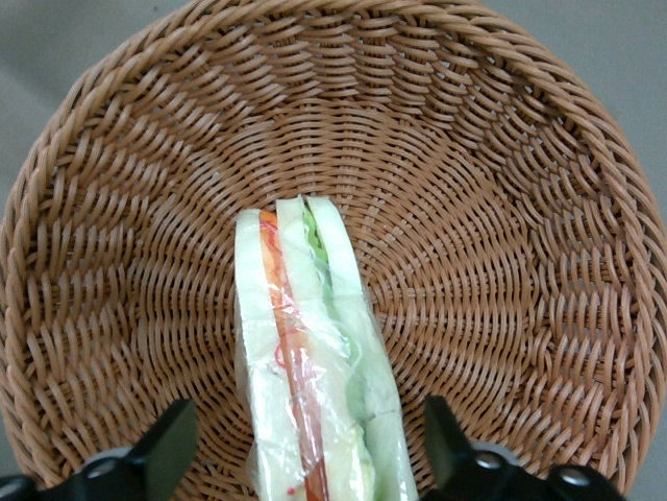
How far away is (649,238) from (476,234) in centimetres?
7.3

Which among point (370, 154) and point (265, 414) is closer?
point (265, 414)

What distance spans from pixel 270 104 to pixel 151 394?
165 millimetres

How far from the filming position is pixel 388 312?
0.215 metres

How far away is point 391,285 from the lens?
0.701 feet

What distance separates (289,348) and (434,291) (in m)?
0.101

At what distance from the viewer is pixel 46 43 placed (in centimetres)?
22.5

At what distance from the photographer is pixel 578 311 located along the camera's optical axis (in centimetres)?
19.6

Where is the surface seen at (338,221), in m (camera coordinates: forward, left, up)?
(0.182, -0.001, 0.016)

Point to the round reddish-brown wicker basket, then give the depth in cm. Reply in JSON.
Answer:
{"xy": [500, 209], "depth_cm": 21.4}

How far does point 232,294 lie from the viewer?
211mm

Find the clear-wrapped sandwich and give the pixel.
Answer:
(313,376)

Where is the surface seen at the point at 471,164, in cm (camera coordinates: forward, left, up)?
(21.4, -7.2, 4.9)

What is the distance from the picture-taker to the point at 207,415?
215 mm

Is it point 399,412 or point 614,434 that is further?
point 614,434

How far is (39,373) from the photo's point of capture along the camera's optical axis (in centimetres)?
17.8

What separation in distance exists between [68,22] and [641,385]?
1.116ft

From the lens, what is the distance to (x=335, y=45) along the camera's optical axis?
7.35 inches

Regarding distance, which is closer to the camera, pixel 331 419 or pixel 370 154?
pixel 331 419
